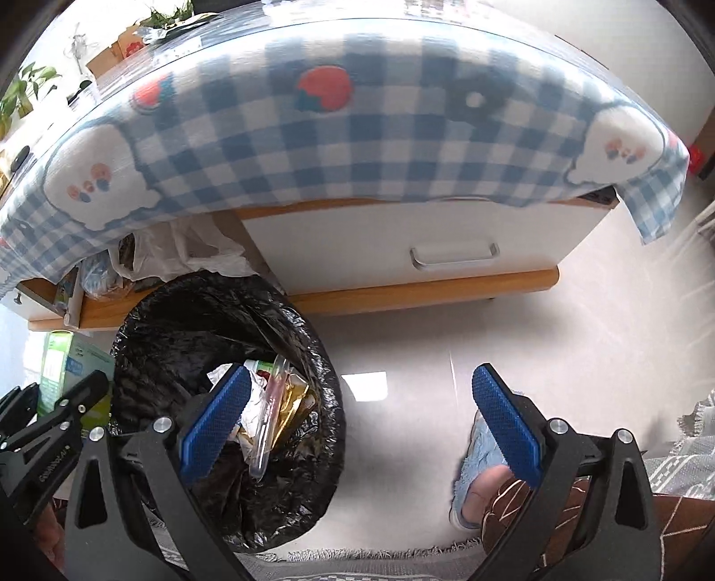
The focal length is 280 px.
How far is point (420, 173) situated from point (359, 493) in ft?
1.57

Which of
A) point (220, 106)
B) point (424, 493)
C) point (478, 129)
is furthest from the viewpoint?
point (424, 493)

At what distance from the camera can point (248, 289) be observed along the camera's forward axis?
0.796ft

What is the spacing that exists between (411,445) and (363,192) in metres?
0.42

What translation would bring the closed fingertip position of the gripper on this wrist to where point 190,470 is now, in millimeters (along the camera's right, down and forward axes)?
(-50, 14, -76)

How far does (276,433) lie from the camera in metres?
0.35

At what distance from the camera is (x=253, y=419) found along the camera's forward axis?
0.35 meters

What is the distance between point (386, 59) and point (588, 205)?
0.27m

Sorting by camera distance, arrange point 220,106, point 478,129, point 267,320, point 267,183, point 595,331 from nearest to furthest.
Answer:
point 220,106 → point 478,129 → point 267,183 → point 267,320 → point 595,331

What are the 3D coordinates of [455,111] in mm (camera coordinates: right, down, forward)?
(41, -80, 99)

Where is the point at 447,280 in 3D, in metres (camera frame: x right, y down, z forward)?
(0.109, -0.014, 0.354)

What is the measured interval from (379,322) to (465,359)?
17.7 cm

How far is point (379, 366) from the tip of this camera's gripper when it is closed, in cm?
35.8

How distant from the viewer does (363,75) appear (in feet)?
0.27

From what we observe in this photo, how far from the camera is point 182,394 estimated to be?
314mm

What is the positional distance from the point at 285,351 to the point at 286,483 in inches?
6.76

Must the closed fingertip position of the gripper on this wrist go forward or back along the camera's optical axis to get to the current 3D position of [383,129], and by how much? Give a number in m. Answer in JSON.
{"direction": "back", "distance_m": 0.021}

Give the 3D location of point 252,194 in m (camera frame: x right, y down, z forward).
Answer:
(-0.063, -0.055, 0.140)

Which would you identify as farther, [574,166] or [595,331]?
[595,331]

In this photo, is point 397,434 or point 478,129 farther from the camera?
point 397,434

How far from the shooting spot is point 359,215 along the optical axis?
22.1cm

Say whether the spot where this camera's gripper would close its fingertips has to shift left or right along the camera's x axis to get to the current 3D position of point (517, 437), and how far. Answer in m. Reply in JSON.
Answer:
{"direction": "right", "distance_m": 0.046}

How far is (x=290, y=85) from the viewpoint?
0.08 m

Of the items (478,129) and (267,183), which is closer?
(478,129)

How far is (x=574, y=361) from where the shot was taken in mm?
465

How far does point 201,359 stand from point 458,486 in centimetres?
45.6

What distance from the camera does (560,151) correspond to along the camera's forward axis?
0.12 m
